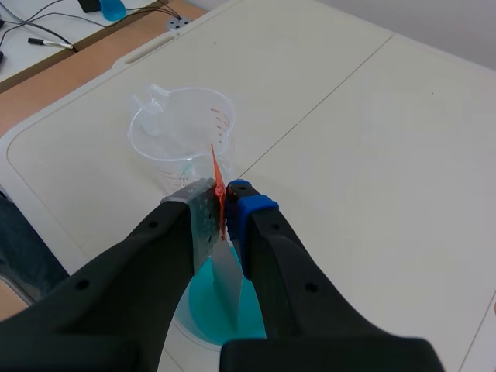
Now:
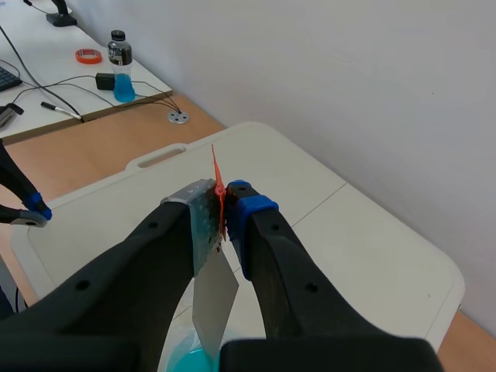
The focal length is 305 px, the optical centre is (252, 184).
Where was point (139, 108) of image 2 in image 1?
[134, 23]
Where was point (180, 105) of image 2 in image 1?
[179, 11]
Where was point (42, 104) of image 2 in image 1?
[29, 40]
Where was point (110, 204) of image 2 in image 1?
[95, 109]
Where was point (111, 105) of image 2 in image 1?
[102, 26]
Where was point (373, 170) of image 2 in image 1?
[429, 17]
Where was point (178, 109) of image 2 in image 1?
[177, 15]
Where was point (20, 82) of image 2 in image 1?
[2, 23]
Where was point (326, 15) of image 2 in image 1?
out of view
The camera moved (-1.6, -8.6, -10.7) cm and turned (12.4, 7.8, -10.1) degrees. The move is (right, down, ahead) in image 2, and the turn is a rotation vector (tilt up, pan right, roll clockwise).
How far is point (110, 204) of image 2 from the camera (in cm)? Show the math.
In image 1: (95, 109)
Lens distortion: small
Without the rotation = (95, 109) rotated by (-12.4, -7.8, 10.1) degrees = (57, 142)
Disparity in y = 142 - 204 = -62 px
Pixels from centre = 142 - 184 = -42 px
Depth = (focal length × move down - pixels from centre × move ahead) / disparity = (305 × (-8.6) - (-42) × (-10.7)) / (-62) = (-2623 - 449.4) / (-62) = -3072.4 / (-62) = 49.6 cm
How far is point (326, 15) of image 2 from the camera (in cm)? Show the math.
In image 1: out of view, so can't triangulate
Depth ≈ 64.1 cm
